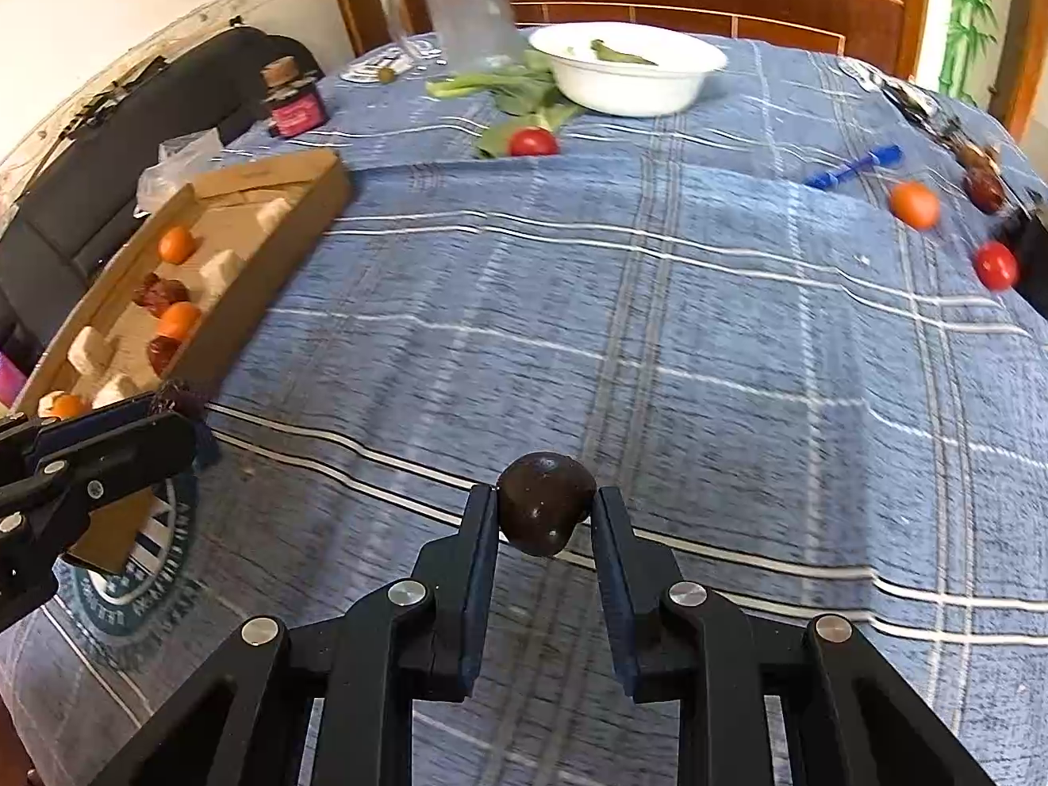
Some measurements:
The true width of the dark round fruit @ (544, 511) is 0.023m.
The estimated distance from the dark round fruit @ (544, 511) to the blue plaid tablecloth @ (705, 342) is 0.123m.
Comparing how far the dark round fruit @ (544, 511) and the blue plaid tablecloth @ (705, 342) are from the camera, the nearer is the dark round fruit.
